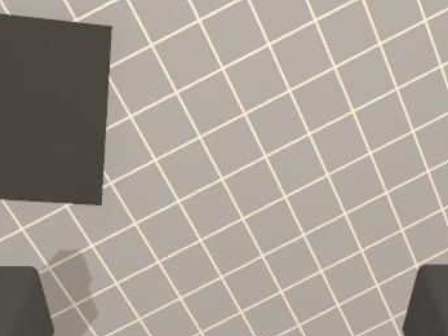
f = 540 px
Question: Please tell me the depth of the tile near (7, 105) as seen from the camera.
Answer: 9.5 inches

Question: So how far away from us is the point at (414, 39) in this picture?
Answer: 10.3 inches

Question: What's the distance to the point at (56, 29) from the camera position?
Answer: 9.2 inches

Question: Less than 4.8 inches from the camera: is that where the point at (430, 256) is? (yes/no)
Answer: No

